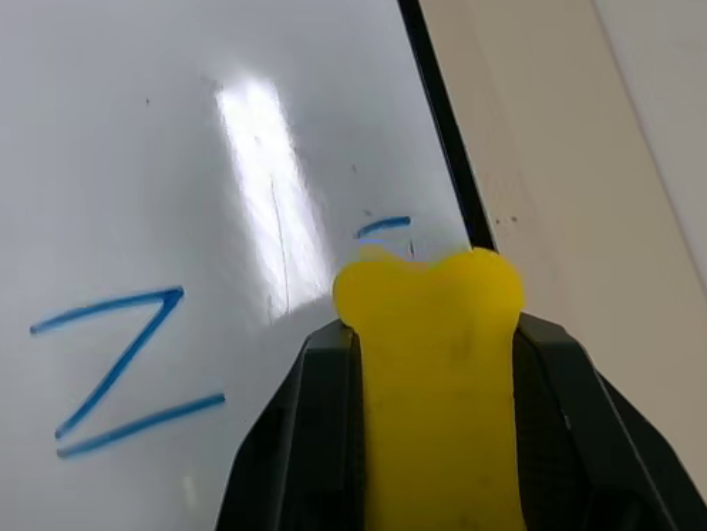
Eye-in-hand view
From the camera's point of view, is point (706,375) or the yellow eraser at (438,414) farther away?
point (706,375)
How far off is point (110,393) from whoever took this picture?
104mm
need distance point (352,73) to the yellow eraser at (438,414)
69mm
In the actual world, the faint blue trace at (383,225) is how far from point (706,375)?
75mm
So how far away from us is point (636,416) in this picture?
68mm
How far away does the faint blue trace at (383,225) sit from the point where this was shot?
109mm
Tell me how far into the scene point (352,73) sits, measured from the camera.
114mm
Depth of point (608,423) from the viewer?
65mm
